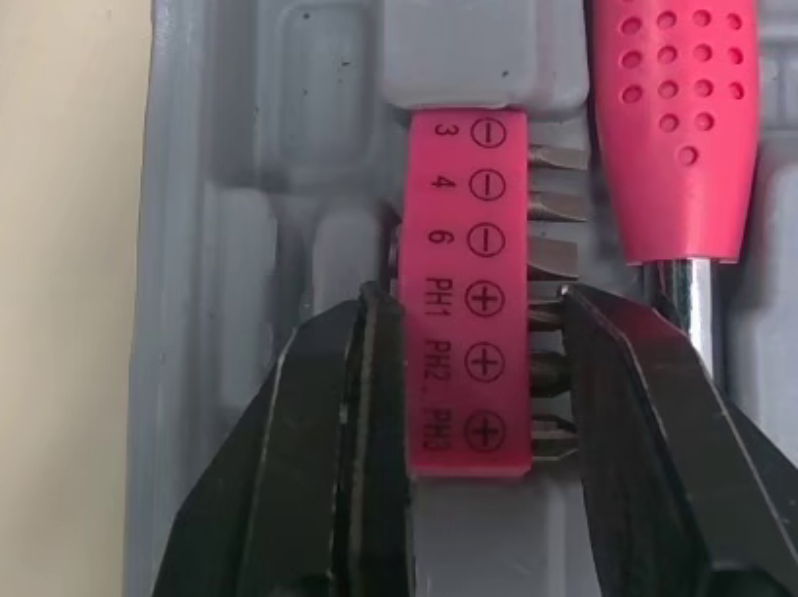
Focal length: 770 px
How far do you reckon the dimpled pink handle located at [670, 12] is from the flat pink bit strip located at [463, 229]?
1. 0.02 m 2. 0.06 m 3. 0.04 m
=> 3. 0.04 m
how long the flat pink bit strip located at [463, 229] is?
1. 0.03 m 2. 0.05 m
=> 2. 0.05 m
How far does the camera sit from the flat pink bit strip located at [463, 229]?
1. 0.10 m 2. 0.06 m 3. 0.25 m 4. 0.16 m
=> 1. 0.10 m
